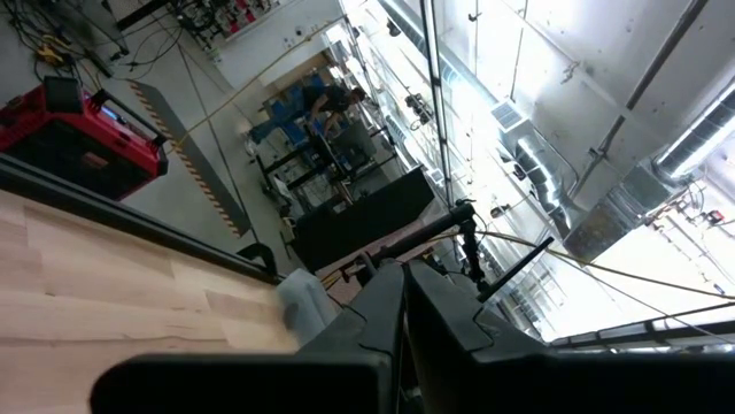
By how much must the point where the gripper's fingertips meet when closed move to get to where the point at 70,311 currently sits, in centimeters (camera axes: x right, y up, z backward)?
(-25.7, -6.3, -19.3)

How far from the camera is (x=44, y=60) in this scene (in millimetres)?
1941

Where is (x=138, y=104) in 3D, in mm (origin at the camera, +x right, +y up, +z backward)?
(-1692, 774, -2685)

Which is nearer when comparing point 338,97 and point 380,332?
point 380,332

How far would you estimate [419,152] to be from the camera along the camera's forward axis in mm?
4845

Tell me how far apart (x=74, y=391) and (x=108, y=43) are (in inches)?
128.49

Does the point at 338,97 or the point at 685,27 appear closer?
the point at 685,27

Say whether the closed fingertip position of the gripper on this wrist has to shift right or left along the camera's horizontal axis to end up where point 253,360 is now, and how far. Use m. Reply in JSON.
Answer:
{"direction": "left", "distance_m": 0.021}

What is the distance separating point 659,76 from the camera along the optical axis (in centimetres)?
219.2

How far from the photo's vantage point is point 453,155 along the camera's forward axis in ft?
15.617

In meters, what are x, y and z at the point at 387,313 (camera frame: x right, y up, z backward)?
(0.003, -0.020, -0.073)

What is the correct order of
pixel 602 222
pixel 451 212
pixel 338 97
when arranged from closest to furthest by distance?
pixel 451 212 → pixel 602 222 → pixel 338 97

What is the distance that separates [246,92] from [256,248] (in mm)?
4865

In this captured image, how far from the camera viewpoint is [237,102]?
16.873 feet

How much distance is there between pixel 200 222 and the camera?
253.7 cm

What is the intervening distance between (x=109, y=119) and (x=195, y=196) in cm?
129.6

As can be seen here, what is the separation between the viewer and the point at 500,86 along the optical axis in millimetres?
3760

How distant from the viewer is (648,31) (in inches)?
83.03

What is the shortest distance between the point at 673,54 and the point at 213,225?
3.059m

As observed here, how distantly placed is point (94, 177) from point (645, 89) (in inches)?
119.47

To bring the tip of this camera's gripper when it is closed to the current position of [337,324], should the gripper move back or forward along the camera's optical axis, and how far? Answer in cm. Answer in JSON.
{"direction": "back", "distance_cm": 4.1}

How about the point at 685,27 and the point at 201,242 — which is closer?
the point at 201,242

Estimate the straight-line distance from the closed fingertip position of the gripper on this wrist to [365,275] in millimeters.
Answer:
1146

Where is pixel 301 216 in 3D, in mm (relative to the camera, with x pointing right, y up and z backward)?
(-841, -76, -4528)

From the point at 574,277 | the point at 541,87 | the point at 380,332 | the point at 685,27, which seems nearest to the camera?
the point at 380,332

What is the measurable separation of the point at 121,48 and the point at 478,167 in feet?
12.233

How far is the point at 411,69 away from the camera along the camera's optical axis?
15.776 ft
